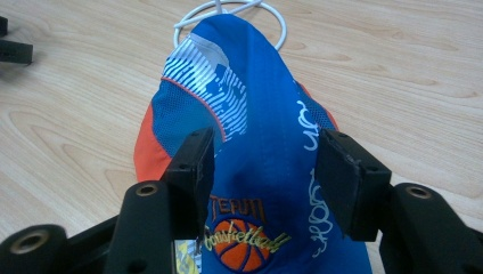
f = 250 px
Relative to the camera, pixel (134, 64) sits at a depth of 29.3 centimetres.
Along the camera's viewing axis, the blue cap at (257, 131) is 11.9 centimetres out.
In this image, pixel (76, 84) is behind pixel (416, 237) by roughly 23.2 centimetres.
